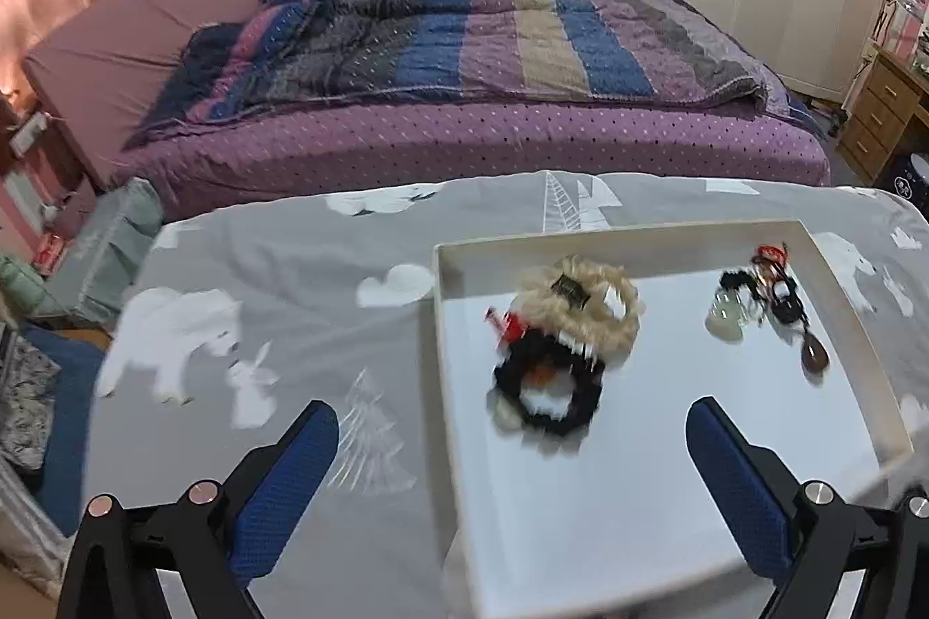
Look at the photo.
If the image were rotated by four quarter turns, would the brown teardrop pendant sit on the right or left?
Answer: Right.
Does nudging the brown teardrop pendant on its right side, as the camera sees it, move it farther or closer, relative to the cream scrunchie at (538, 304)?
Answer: Closer.
